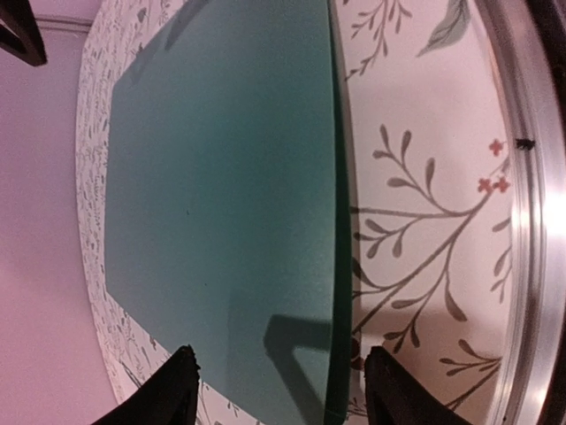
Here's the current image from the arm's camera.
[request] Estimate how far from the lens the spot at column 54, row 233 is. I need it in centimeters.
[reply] 52.3 cm
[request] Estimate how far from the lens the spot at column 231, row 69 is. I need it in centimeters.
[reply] 13.8 cm
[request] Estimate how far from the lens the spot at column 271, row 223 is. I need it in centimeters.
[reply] 12.3 cm
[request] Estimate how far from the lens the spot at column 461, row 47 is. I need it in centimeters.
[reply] 6.6 cm
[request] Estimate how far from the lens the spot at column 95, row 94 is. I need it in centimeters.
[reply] 39.2 cm
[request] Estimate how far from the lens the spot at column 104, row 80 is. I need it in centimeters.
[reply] 34.0 cm
